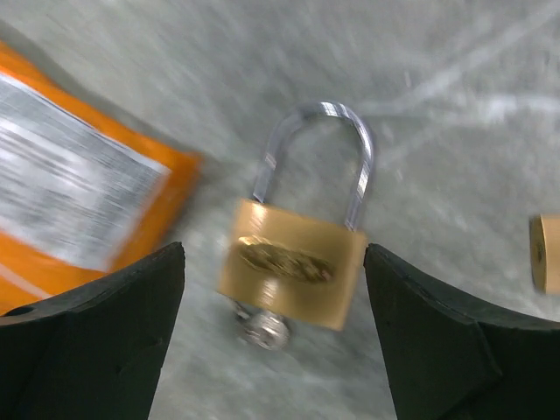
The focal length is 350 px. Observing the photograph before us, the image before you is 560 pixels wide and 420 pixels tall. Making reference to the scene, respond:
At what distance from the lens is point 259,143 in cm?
18.8

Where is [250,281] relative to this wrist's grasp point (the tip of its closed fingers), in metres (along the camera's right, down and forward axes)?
(-0.012, 0.018, 0.020)

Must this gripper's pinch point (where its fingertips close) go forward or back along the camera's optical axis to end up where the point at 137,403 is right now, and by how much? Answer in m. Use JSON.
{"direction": "back", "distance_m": 0.045}

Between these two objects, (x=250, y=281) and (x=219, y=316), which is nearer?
(x=250, y=281)

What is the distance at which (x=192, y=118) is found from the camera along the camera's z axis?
0.19 m

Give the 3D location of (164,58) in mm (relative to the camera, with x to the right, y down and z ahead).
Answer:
(-69, -86, 196)

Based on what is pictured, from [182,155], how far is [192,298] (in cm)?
8.1

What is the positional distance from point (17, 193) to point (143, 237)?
5.8cm

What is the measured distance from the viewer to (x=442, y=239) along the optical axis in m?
0.18

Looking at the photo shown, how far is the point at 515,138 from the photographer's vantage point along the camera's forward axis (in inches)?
6.78

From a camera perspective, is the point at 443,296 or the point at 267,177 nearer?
the point at 443,296

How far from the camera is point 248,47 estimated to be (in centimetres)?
19.0

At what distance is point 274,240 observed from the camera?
0.555 ft

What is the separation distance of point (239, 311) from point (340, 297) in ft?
0.19

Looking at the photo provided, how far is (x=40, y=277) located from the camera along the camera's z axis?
0.16 m

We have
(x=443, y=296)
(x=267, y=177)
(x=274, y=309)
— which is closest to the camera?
(x=443, y=296)

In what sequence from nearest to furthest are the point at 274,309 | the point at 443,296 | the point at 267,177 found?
1. the point at 443,296
2. the point at 274,309
3. the point at 267,177

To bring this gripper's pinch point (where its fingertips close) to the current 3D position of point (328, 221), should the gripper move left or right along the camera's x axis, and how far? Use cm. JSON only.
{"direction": "right", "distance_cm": 2.8}

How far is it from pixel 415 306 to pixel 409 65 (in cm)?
13.7

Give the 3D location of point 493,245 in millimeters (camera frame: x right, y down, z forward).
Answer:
(105, 19, 173)

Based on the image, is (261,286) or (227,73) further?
(227,73)

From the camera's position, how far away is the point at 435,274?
176mm

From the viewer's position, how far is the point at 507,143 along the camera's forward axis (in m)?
0.17

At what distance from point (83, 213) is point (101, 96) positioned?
0.267 ft

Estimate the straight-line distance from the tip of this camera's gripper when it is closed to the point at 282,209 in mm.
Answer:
41

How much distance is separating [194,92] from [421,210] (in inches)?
5.48

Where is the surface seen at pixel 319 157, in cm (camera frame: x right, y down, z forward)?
(1.8, -2.7, 18.4)
